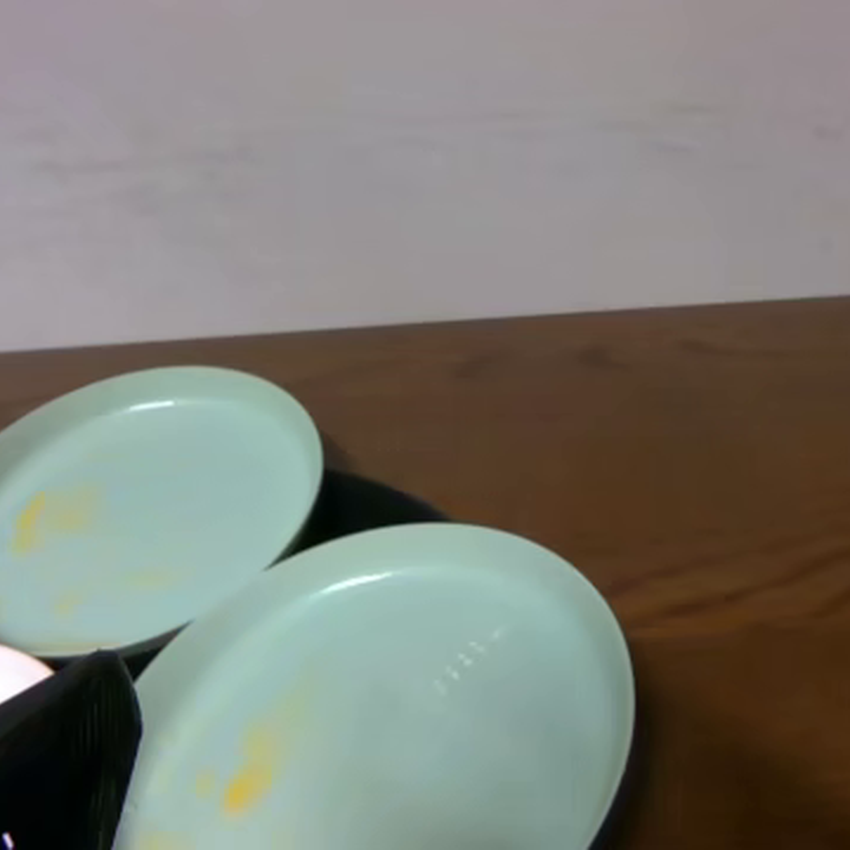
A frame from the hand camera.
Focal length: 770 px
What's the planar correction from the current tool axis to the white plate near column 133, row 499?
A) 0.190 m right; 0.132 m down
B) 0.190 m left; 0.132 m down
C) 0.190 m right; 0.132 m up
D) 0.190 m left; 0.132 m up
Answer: B) 0.190 m left; 0.132 m down
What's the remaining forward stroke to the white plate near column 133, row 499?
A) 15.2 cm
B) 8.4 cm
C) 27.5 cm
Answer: C) 27.5 cm
